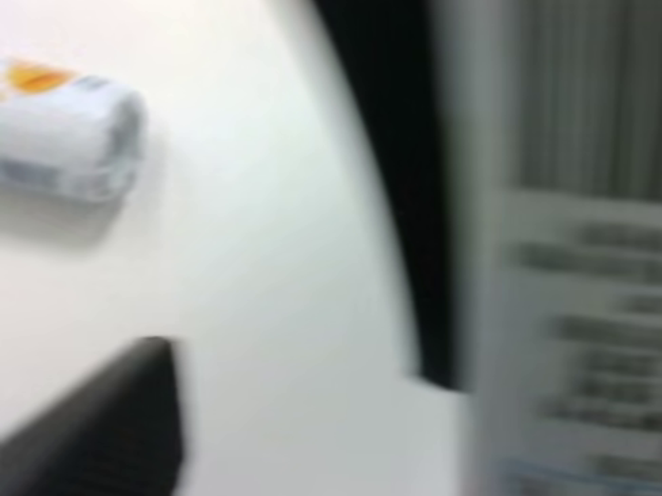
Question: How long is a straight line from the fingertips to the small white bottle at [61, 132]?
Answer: 23.1 centimeters.

